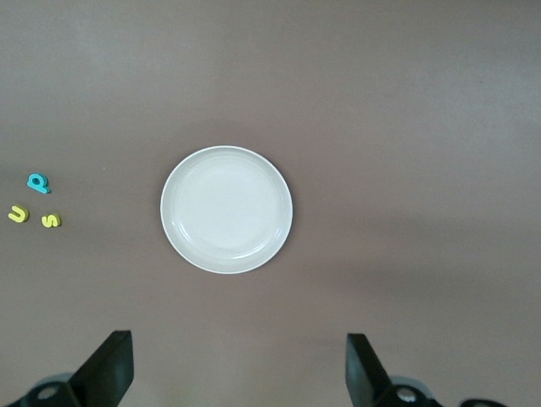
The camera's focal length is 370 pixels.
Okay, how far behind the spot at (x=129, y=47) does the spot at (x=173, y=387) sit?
approximately 4.9 inches

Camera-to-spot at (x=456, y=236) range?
approximately 22.8 inches

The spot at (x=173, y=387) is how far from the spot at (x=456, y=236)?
approximately 21.7 inches

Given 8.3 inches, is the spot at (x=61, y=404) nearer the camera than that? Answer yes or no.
yes

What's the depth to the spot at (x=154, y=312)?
approximately 24.2 inches

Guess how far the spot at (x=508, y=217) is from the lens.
approximately 22.4 inches

